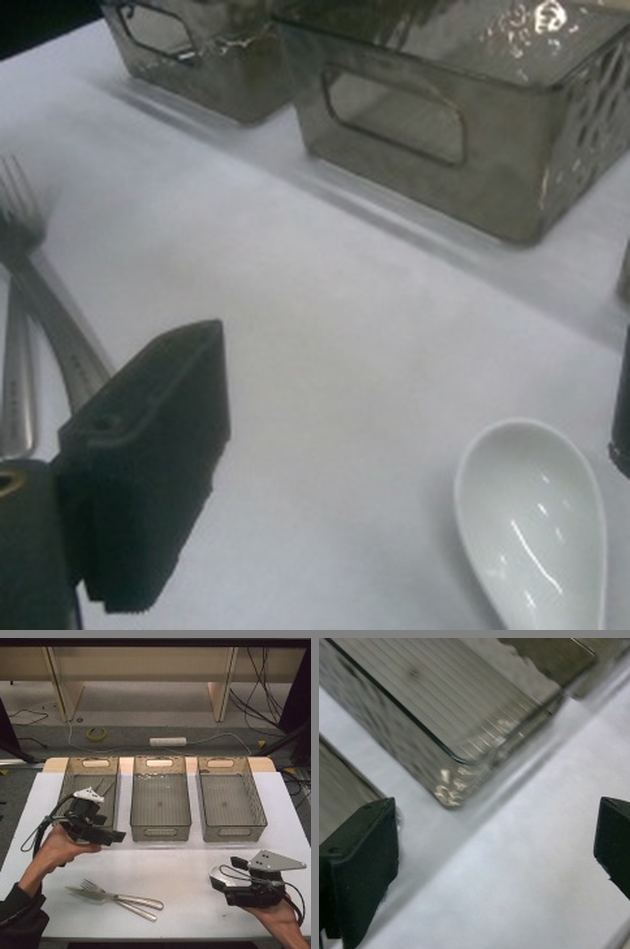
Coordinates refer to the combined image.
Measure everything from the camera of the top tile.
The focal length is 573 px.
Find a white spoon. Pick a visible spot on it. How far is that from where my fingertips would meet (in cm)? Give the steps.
Where the fingertips would meet: pixel (414, 348), depth ≈ 11.2 cm
White spoon: pixel (533, 524), depth ≈ 16.9 cm
Ahead = object depth − fingertip depth = 16.9 − 11.2 = 5.7 cm
Right of the fingertips ≈ 4.0 cm
Down from the fingertips ≈ 5.5 cm
Total distance = √(ahead² + right² + down²) = √(5.7² + 4.0² + 5.5²) = 8.9 cm
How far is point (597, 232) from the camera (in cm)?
26.0
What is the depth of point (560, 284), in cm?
24.2
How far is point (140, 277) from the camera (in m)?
0.275
